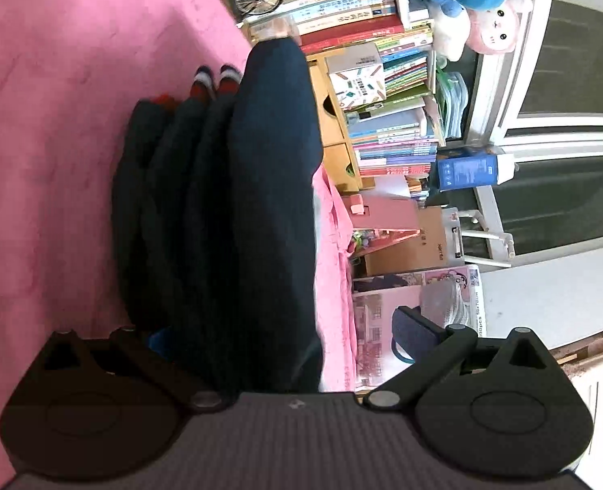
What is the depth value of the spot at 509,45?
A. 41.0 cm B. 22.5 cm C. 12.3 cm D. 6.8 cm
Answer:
A.
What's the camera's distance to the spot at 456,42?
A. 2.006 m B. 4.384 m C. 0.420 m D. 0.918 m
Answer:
C.
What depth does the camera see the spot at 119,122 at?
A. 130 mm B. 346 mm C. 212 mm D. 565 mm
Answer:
A.
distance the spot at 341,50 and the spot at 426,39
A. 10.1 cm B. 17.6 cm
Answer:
B.
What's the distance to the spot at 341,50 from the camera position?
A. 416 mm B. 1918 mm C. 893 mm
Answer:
A.
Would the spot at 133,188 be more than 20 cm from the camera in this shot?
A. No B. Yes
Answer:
A.
